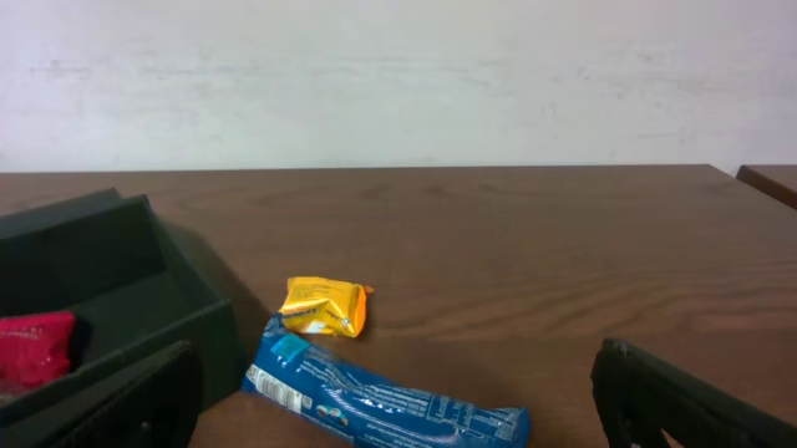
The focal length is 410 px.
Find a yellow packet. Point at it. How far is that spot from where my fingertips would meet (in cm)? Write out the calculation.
Where the fingertips would meet: pixel (394, 370), depth ≈ 9.5 cm
Yellow packet: pixel (321, 310), depth ≈ 30.8 cm
Forward = object depth − fingertip depth = 30.8 − 9.5 = 21.3 cm
Right of the fingertips ≈ -5.5 cm
Down from the fingertips ≈ 3.2 cm
Total distance = √(forward² + right² + down²) = √(21.3² + (-5.5)² + 3.2²) = 22.2 cm
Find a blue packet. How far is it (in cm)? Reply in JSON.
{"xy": [380, 415], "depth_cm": 22.2}
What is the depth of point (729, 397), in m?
0.07
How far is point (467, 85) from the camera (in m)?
0.56
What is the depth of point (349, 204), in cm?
50.8
